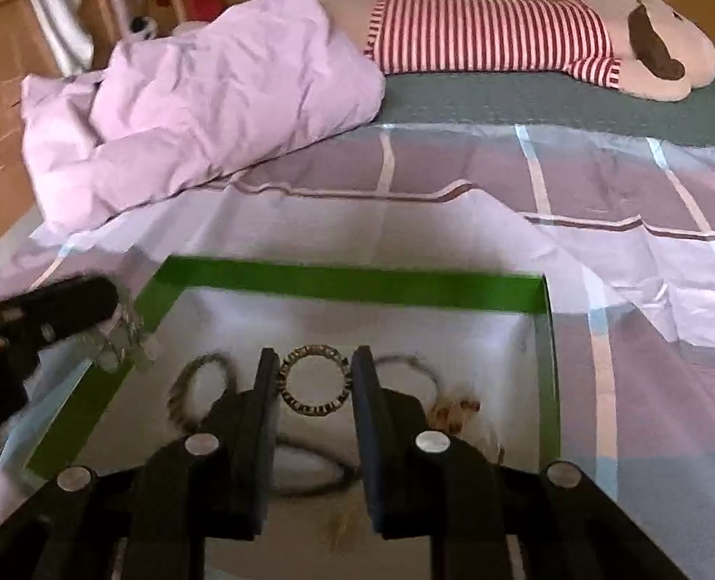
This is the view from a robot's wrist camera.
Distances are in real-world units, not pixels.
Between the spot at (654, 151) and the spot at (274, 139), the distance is 52 cm.
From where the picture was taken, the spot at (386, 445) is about 9 cm away.
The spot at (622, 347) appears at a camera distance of 28 cm.
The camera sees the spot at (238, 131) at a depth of 52 cm.
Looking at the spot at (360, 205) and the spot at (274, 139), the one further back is the spot at (274, 139).
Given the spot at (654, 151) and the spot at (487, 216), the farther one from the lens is the spot at (654, 151).
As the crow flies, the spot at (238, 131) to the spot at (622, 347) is 49 cm.
